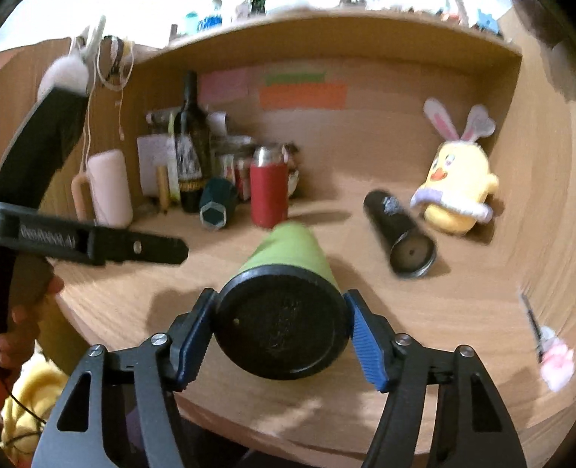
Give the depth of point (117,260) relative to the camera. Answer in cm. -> It's about 9.2 centimeters away.
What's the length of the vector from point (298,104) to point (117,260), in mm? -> Just about 505 millimeters.
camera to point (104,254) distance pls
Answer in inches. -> About 2.9 inches.
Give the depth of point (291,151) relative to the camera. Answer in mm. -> The camera is 505 millimeters from point (291,151).
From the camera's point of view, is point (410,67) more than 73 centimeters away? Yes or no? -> no
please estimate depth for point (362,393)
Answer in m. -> Roughly 0.127 meters from the viewpoint.
